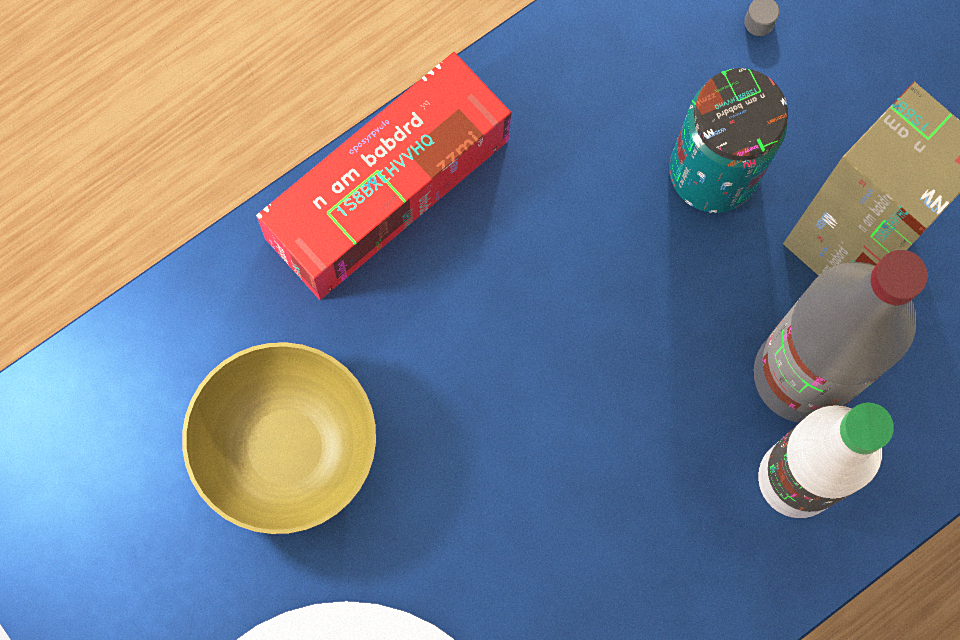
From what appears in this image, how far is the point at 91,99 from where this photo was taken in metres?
2.057

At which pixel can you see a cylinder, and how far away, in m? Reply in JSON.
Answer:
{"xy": [761, 17], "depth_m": 1.394}

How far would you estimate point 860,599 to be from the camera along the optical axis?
76.56 inches

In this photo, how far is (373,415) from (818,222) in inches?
13.75

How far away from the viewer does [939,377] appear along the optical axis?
1357mm

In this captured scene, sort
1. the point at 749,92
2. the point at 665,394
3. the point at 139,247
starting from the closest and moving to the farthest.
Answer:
the point at 749,92
the point at 665,394
the point at 139,247

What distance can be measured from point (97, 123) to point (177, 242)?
0.171 meters

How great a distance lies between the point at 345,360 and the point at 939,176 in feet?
1.504

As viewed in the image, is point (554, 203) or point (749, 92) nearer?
point (749, 92)

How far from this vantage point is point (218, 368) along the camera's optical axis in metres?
1.297

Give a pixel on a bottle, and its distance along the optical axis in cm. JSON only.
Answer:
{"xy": [825, 458], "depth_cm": 117.0}

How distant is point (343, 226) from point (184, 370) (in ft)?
0.550

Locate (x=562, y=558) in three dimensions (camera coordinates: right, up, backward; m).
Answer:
(0.061, -0.176, -1.321)

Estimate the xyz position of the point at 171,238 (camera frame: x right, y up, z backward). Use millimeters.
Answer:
(-348, 92, -2022)

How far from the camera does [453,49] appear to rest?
2079 millimetres

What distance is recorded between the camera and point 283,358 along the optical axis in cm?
131.7

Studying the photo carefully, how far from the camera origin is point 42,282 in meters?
2.007

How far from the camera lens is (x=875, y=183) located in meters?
1.166

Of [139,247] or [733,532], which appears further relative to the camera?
[139,247]
